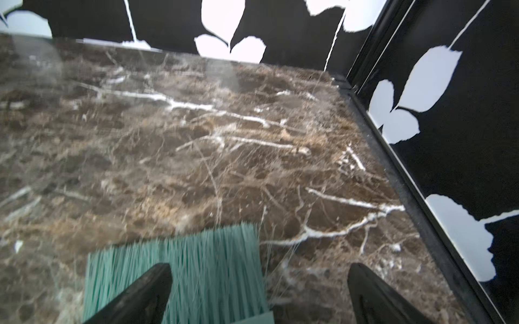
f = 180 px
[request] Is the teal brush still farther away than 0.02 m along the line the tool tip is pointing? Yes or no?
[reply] yes
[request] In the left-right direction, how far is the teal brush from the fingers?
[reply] left by 0.037 m
